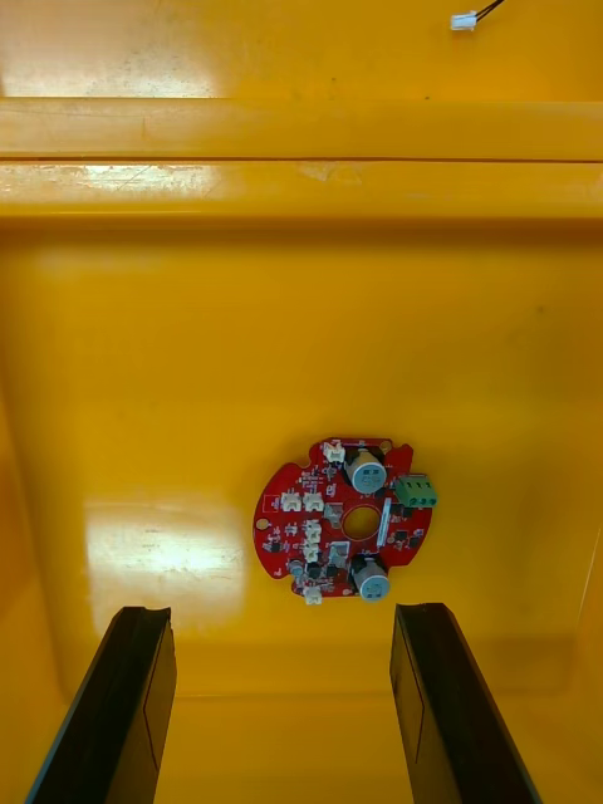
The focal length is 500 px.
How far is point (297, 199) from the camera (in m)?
0.14
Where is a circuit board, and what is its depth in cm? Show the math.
Pixel: (346, 518)
Opposite edges: (293, 581), (397, 447)
Size in pixels = √((397 − 293)² + (581 − 447)²) = 170 px
Real size ≈ 8.6 cm
Depth = focal length × real size / size in pixels = 500 × 8.6 / 170 = 25.3 cm
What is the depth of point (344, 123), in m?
0.14
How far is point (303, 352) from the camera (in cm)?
22.4
